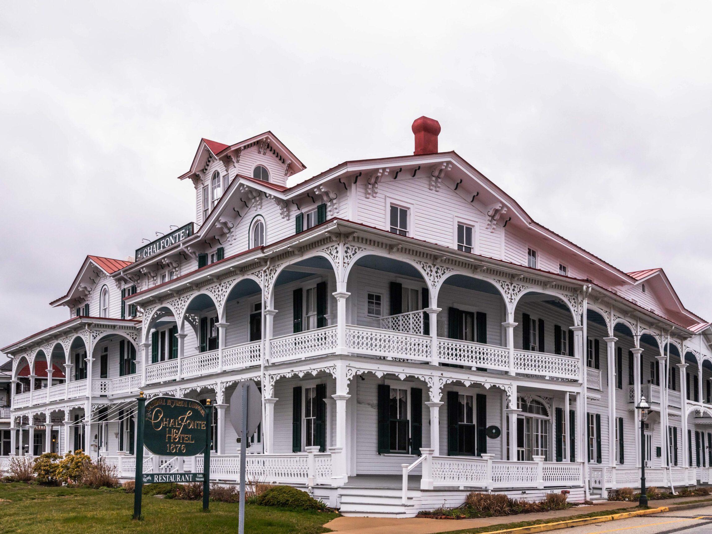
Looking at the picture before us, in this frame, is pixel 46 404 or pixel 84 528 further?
pixel 46 404

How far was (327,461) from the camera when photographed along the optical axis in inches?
859

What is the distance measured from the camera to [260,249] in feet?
82.1

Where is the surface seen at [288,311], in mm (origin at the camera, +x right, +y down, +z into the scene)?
(-2399, 1591, 28578)

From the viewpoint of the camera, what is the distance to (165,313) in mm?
34292

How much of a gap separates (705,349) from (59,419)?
121 ft

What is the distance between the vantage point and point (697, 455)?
46.9 m

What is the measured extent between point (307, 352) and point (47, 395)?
77.9 feet

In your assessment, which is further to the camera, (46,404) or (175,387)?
(46,404)

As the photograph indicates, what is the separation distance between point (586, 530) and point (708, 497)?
50.2ft

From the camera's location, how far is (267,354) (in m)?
25.2

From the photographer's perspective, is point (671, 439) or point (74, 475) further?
point (671, 439)

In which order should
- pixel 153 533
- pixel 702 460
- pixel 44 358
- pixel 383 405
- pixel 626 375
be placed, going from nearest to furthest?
pixel 153 533
pixel 383 405
pixel 626 375
pixel 702 460
pixel 44 358

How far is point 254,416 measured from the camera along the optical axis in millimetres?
12697

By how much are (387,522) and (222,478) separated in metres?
8.08

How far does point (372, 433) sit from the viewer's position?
25.9m

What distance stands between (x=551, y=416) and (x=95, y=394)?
2107 cm

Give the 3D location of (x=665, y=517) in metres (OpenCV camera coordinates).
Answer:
(8.80, 7.13, 22.97)

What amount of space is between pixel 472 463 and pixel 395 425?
4190 millimetres

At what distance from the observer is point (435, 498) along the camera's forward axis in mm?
21267

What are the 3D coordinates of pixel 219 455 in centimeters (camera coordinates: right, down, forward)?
(-437, 600, 2561)

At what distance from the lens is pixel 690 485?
35088mm

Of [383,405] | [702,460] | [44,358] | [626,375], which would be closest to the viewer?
[383,405]
